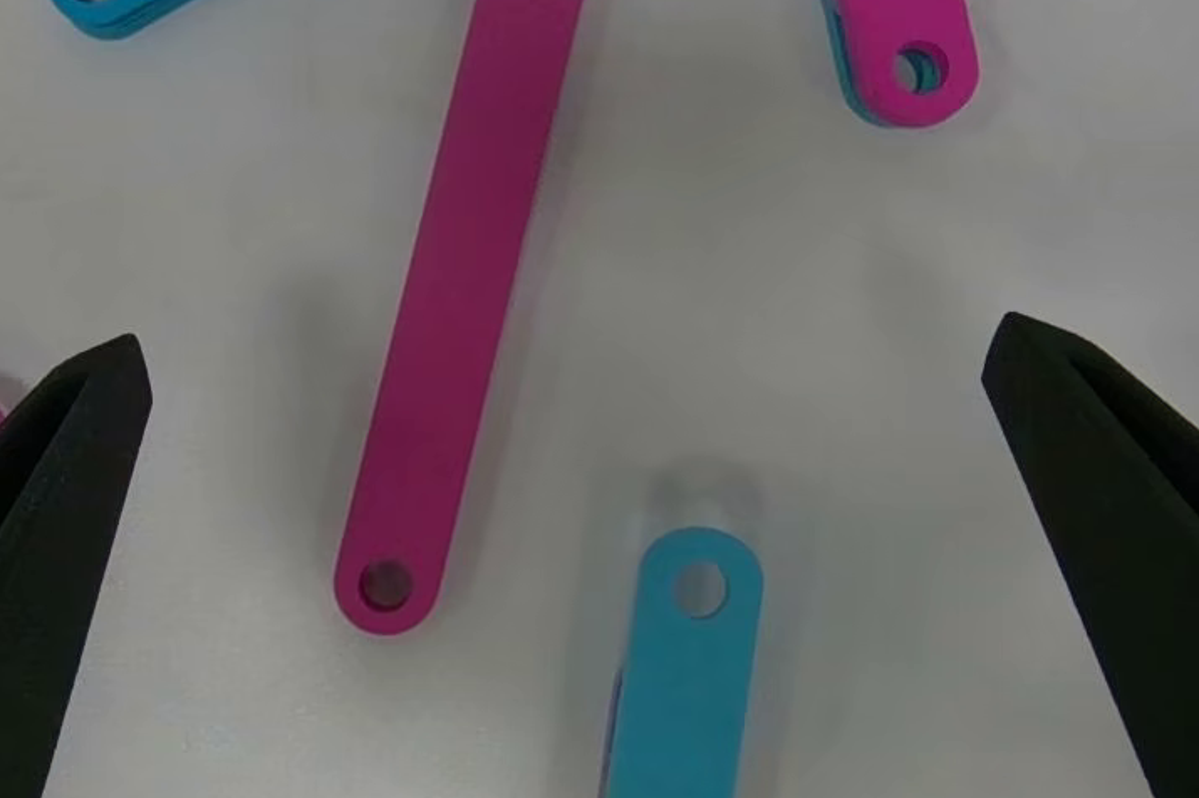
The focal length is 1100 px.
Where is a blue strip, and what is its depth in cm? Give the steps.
Location: (688, 652)
Edge pixels: (610, 748), (736, 766)
Span in the image = √((736 − 610)² + (766 − 748)²) = 127 px
True span ≈ 2.0 cm
Distance = focal length × true span ÷ span in the image = 1100 × 2.0 ÷ 127 = 17.3 cm
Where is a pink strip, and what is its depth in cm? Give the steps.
Location: (487, 170)
Edge pixels: (411, 259), (512, 284)
Span in the image = √((512 − 411)² + (284 − 259)²) = 104 px
True span ≈ 1.8 cm
Distance = focal length × true span ÷ span in the image = 1100 × 1.8 ÷ 104 = 19.0 cm
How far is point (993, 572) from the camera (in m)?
0.187
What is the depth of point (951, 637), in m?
0.186
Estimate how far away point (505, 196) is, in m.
0.187
